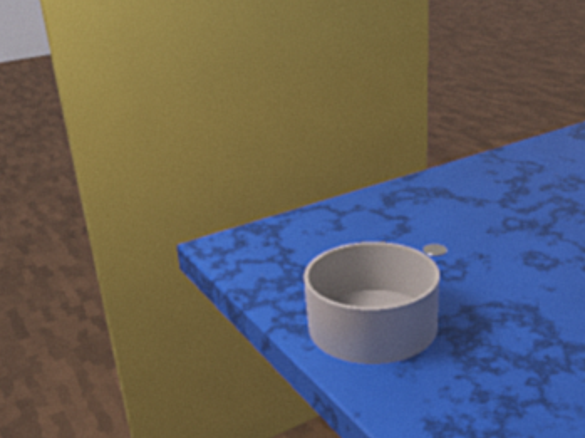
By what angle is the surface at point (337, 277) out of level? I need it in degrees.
89 degrees

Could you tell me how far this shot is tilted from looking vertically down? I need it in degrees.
65 degrees

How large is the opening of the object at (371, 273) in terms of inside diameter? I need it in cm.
9.6 centimetres

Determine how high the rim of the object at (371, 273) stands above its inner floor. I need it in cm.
4.3 centimetres

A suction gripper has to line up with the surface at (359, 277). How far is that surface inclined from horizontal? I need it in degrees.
89 degrees

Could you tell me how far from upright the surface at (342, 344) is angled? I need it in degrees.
2 degrees

